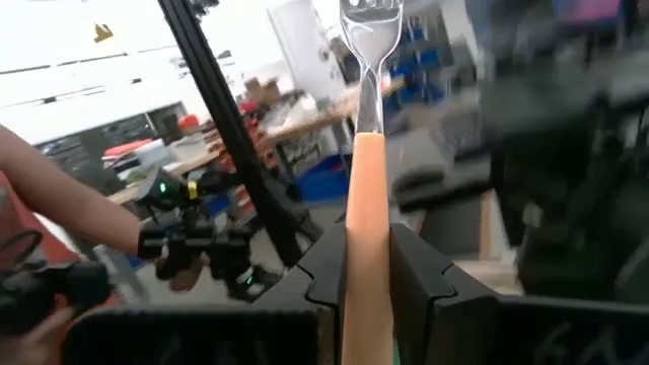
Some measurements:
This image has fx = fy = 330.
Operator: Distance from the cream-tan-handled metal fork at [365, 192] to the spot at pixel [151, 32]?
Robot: 4088 mm.
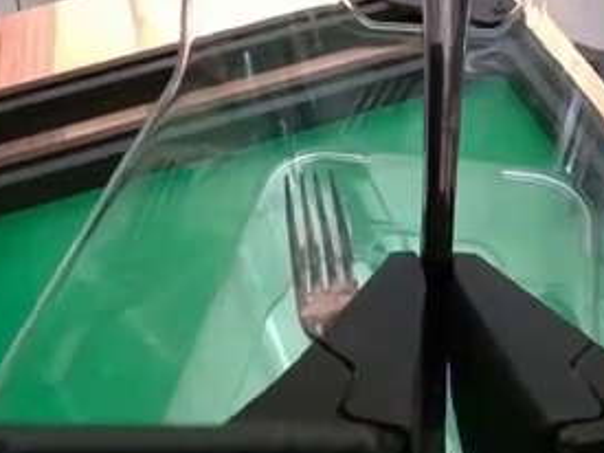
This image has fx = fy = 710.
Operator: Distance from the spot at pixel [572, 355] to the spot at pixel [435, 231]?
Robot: 31 mm.
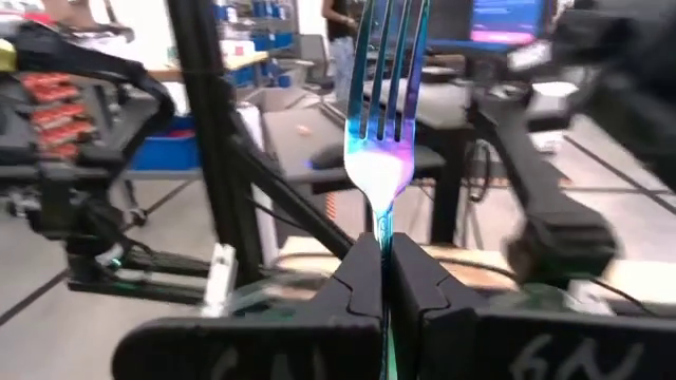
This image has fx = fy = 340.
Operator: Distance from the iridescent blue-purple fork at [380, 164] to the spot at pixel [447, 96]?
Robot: 911 mm.
